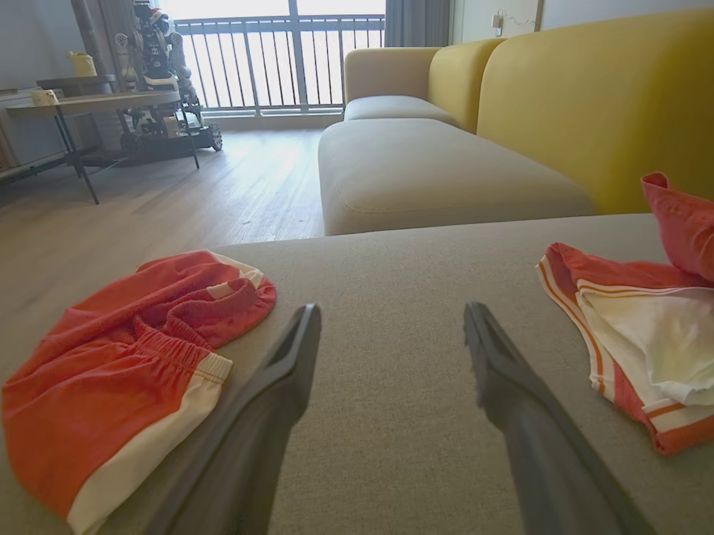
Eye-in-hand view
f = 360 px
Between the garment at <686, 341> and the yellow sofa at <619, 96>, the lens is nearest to the garment.
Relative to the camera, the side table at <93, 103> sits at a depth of 1.834m.
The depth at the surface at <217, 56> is 3.666m.
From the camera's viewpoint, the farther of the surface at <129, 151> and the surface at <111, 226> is the surface at <129, 151>.
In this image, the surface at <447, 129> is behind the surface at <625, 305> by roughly 1.059m.
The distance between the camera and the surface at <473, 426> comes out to 0.219m.
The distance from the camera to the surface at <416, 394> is 0.242m.
